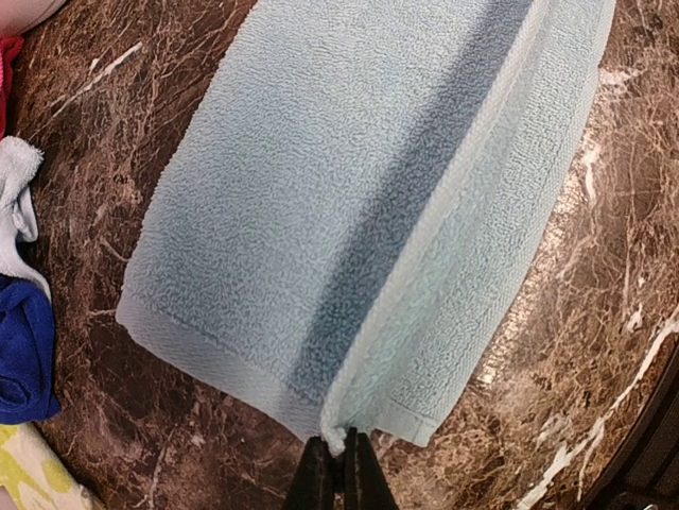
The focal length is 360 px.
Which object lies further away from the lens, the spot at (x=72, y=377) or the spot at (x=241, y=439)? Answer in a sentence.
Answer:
In terms of distance to the camera, between the spot at (x=72, y=377) and the spot at (x=241, y=439) the larger belongs to the spot at (x=72, y=377).
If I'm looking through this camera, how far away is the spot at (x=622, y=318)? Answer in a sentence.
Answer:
The camera sees the spot at (x=622, y=318) at a depth of 121 mm.
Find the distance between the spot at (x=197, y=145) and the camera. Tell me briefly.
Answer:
The spot at (x=197, y=145) sits 146 mm from the camera.
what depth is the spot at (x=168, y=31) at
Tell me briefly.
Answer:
The spot at (x=168, y=31) is at a depth of 161 mm.
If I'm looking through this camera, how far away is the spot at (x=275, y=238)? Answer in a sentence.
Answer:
Looking through the camera, the spot at (x=275, y=238) is about 140 mm away.
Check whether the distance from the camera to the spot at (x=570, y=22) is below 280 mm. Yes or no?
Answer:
yes
